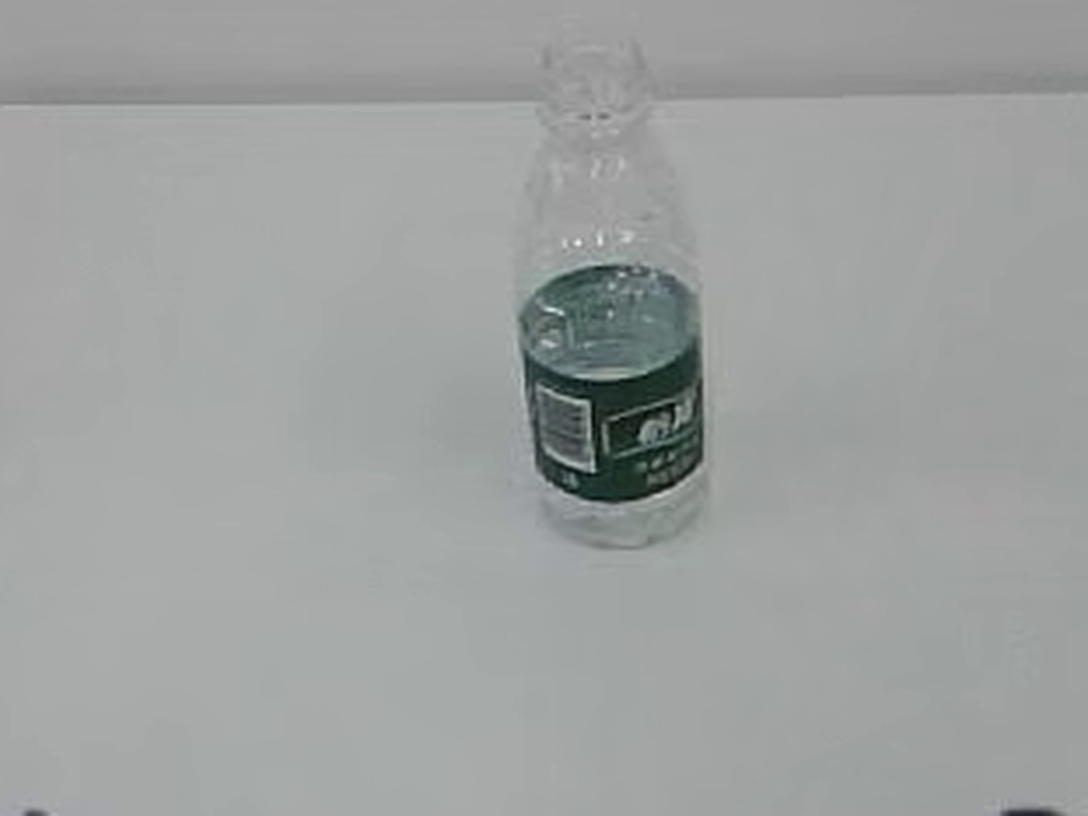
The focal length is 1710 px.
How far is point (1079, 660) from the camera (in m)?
0.53
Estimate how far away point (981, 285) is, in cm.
68.0
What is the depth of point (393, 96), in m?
0.84
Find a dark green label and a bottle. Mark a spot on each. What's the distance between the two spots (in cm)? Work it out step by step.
Dark green label: at (613, 443), depth ≈ 55.7 cm
Bottle: at (603, 257), depth ≈ 52.2 cm
Offset in the image plane ≈ 5.5 cm
Depth offset = 55.7 − 52.2 = 3.5 cm
Total distance = √(offset in the image plane² + depth offset²) = √(5.5² + 3.5²) = 6.5 cm
